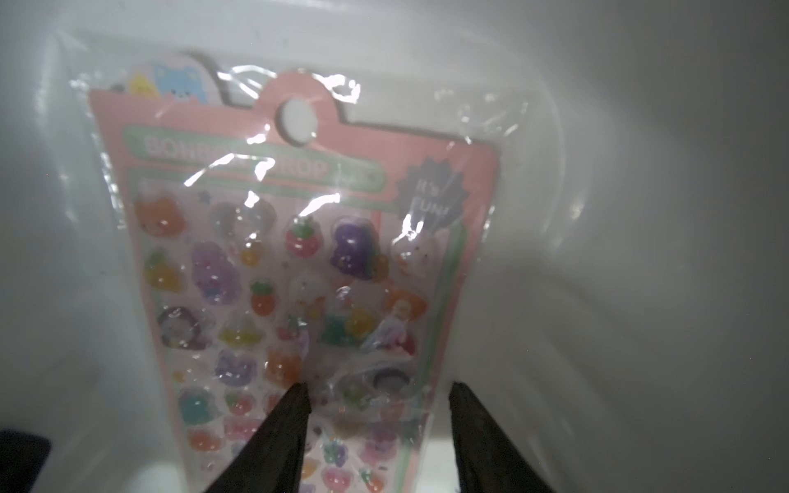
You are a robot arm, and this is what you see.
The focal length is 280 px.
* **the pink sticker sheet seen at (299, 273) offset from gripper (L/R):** Left: 1 inch
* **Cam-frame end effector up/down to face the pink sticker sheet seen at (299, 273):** Up
